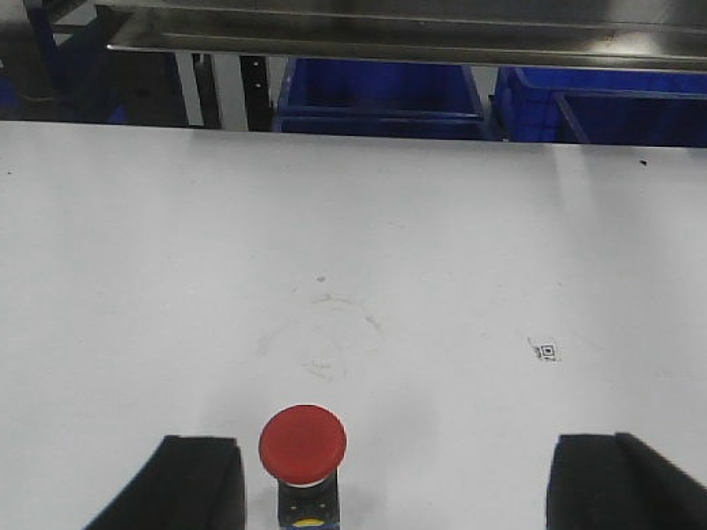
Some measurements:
Q1. Could you tell me the width of the red button, in centimetres?
A1. 3.7

Q2. In this picture, how far from the camera is the red button, in centimetres?
A2. 29.3

